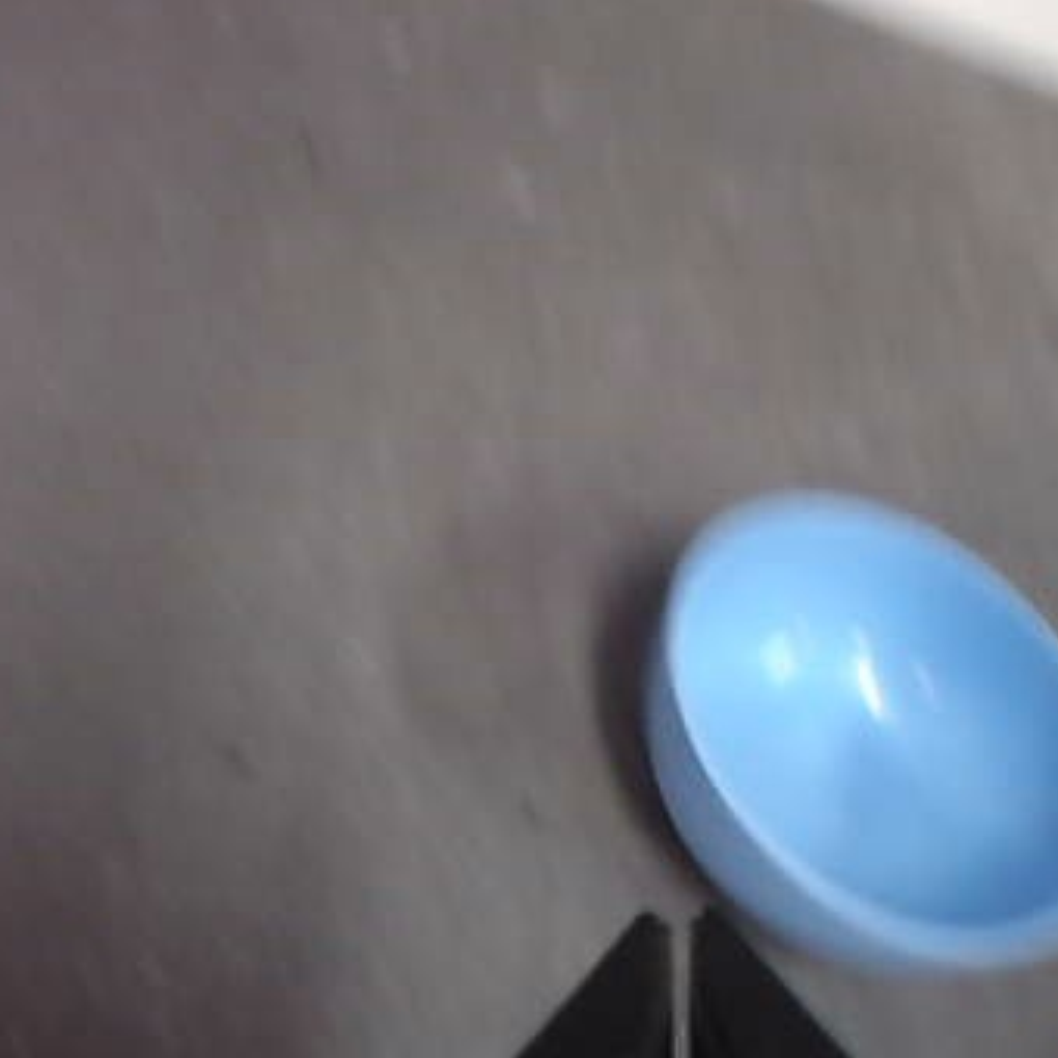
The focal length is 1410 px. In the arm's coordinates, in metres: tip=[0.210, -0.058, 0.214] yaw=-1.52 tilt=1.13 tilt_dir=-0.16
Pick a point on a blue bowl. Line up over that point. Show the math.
Blue bowl: pixel (885, 760)
Spot straight below the gripper: below the picture
Offset right in the picture: about 0.142 m
Offset up in the picture: about 0.180 m
Picture right, in the arm's axes = (cos(yaw), sin(yaw)) = (cos(-1.52), sin(-1.52)) = (0.051, -0.999)
Picture up, in the arm's axes = (-sin(yaw), cos(yaw)) = (0.999, 0.051)
Move = offset right * picture right + offset up * picture up = 0.142 * (0.051, -0.999) + 0.180 * (0.999, 0.051) = (0.187, -0.133) m
Goal = tip + move = (0.210, -0.058) + (0.187, -0.133) = (0.397, -0.191) m
Length of the move = sqrt(0.187^2 + (-0.133)^2) = 0.229 m
Lined up already (within 0.02 m)? 0.229 >= 0.02, so no
